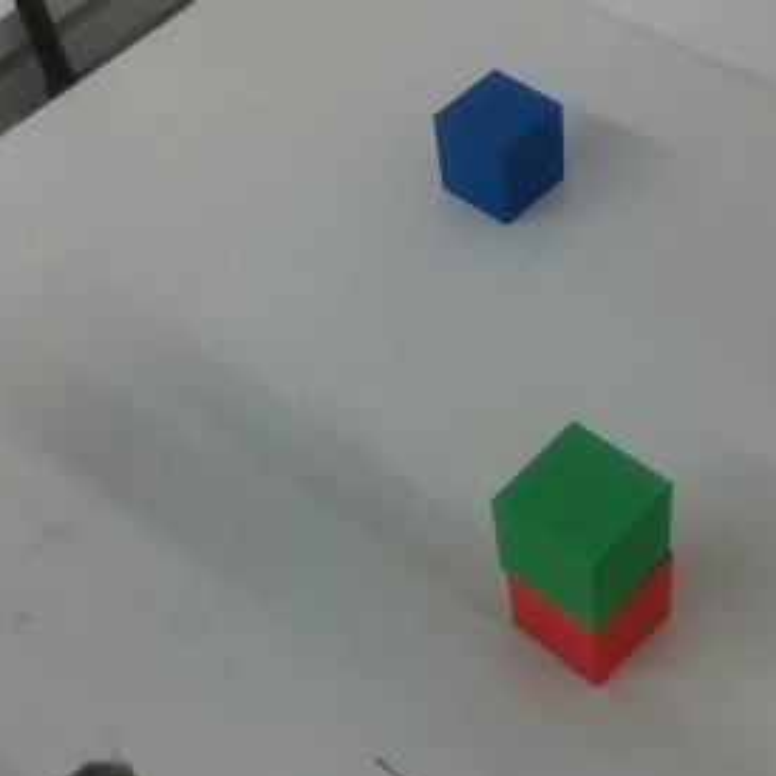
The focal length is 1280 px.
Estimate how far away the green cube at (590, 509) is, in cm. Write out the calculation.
Actual size ≈ 6.5 cm
Opposite edges: (533, 590), (628, 456)
Apparent size = √((628 − 533)² + (590 − 456)²) = 164 px
Depth = focal length × actual size ÷ apparent size = 1280 × 6.5 ÷ 164 = 50.7 cm
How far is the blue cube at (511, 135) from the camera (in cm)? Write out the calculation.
Actual size ≈ 7.4 cm
Opposite edges: (449, 188), (553, 100)
Apparent size = √((553 − 449)² + (188 − 100)²) = 136 px
Depth = focal length × actual size ÷ apparent size = 1280 × 7.4 ÷ 136 = 69.6 cm
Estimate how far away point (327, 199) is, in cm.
73.6
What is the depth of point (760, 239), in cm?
68.6
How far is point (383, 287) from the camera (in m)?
0.690
